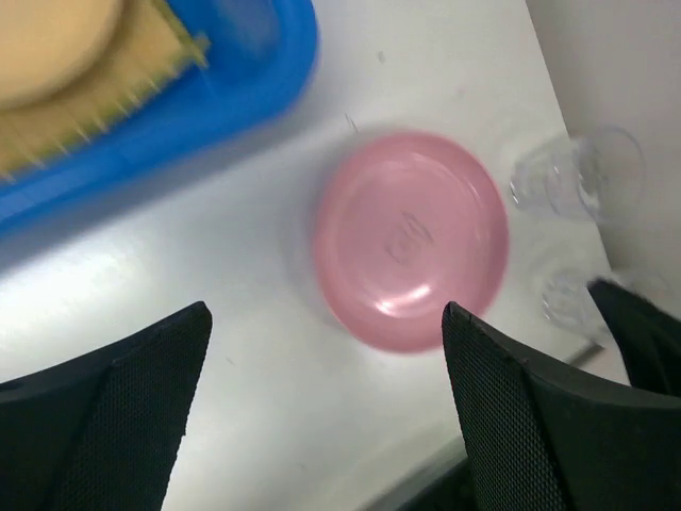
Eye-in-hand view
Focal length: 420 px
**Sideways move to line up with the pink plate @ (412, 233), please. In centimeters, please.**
right by 7.2

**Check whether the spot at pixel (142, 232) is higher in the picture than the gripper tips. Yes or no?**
Yes

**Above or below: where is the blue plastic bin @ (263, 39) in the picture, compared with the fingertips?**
Above

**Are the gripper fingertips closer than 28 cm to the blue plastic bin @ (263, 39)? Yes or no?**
Yes

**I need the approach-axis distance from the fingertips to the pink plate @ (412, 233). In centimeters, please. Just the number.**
18.8

